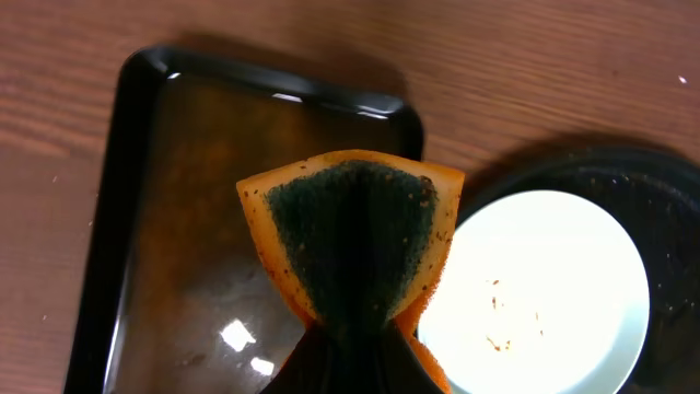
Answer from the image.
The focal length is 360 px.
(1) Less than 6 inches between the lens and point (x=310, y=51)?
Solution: no
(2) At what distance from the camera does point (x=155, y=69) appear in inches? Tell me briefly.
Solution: Somewhere near 8.8 inches.
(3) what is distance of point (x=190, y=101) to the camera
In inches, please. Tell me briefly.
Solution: It's roughly 9.6 inches from the lens.
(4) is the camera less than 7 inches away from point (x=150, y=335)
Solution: no
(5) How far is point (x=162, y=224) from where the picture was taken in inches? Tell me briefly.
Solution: I'd estimate 9.7 inches.
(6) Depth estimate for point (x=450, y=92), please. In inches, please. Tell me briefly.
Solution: Point (x=450, y=92) sits about 10.6 inches away.
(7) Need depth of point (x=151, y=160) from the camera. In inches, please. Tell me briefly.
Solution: Estimated at 9.5 inches.
